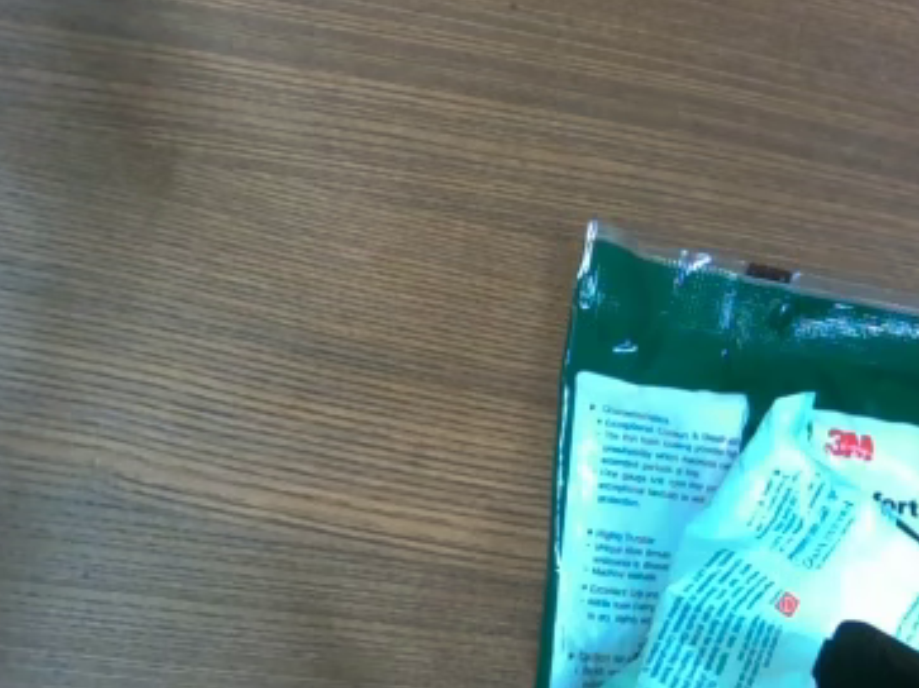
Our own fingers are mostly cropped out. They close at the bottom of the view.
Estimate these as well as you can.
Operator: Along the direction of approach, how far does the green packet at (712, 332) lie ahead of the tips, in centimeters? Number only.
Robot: 16.1
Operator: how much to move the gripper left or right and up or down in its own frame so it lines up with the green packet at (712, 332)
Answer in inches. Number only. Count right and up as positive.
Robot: (3.8, -1.0)
